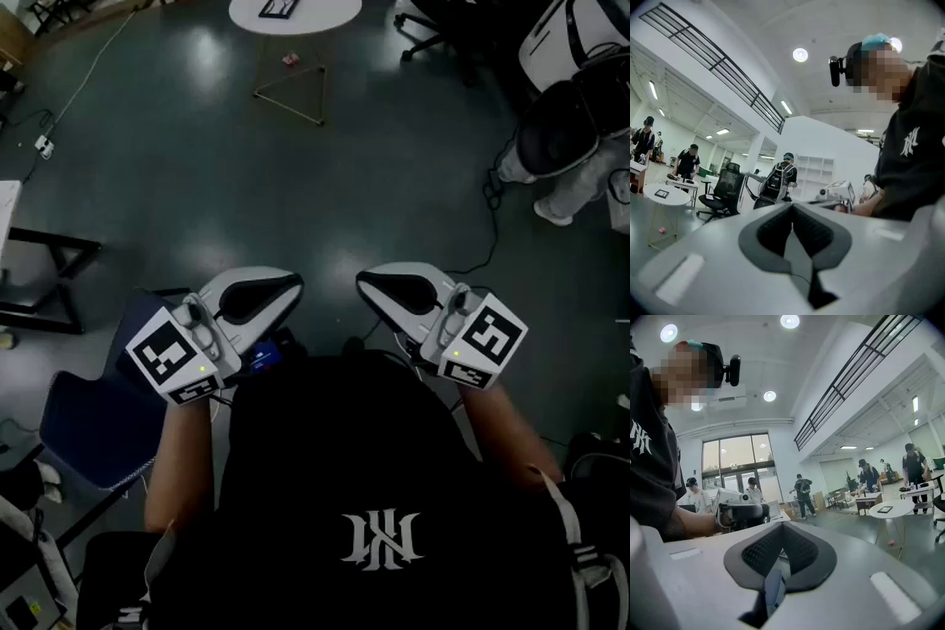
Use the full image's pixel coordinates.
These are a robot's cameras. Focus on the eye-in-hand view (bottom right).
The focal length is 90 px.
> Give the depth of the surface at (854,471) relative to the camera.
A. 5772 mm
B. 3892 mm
A
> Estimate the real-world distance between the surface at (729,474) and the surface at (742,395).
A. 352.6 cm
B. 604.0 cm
A
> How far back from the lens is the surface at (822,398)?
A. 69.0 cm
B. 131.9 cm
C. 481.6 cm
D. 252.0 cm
D
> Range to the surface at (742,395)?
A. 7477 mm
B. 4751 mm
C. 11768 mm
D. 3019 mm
D
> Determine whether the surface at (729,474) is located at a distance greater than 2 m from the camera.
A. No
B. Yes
B
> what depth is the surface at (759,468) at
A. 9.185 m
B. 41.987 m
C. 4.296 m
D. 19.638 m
C
